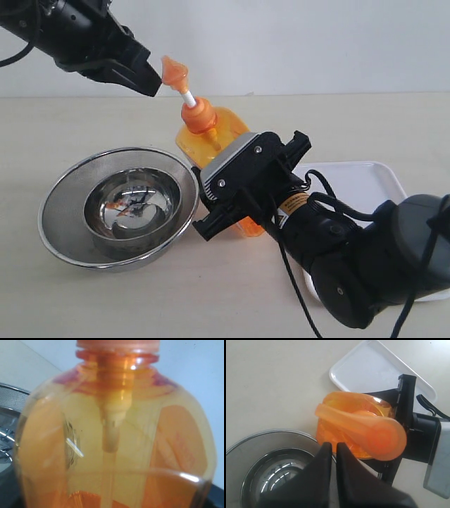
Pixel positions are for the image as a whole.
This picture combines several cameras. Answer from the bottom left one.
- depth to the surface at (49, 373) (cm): 59.7
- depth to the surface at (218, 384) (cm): 41.0
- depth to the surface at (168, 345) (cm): 44.5
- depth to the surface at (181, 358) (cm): 43.7
